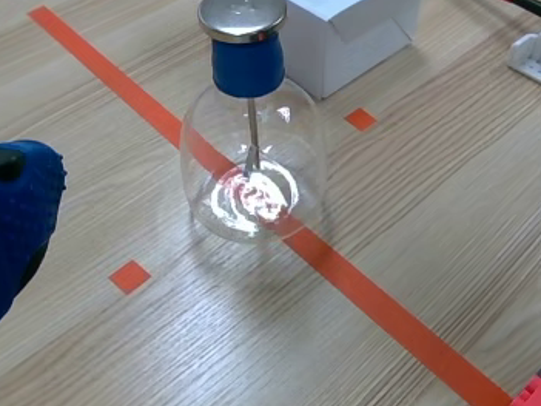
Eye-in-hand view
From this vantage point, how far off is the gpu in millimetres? I don't see any gpu in this image.
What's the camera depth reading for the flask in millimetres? ~351 millimetres.
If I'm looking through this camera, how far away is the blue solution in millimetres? I don't see the blue solution anywhere in the frame.
